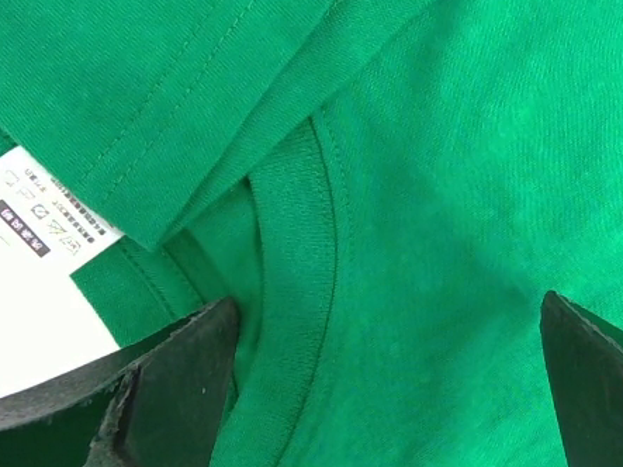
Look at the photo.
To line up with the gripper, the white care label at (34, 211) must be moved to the right in this image.
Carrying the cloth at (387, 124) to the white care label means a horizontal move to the left in the frame.
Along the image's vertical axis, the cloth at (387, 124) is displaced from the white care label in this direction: up.
